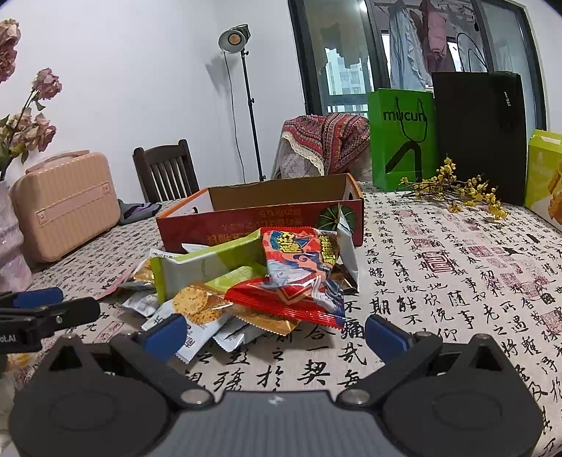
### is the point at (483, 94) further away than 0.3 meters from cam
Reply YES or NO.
YES

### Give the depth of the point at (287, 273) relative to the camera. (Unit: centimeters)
23.7 centimeters

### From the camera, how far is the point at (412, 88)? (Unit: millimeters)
2181 millimeters

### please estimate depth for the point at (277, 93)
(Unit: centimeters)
187.4 centimeters

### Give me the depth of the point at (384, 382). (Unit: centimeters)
5.8 centimeters

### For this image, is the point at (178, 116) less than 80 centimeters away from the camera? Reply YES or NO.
NO

